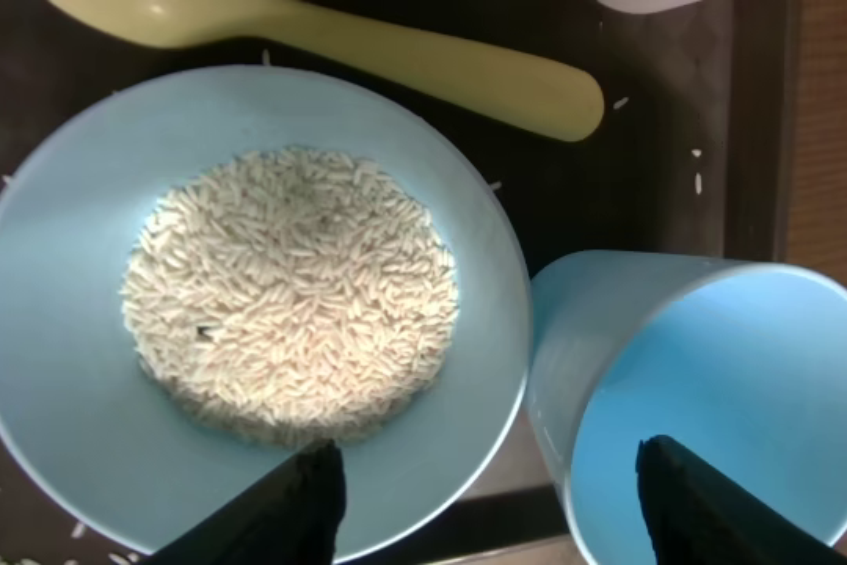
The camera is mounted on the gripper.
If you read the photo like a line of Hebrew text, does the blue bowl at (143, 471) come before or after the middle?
after
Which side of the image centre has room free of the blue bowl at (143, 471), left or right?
right
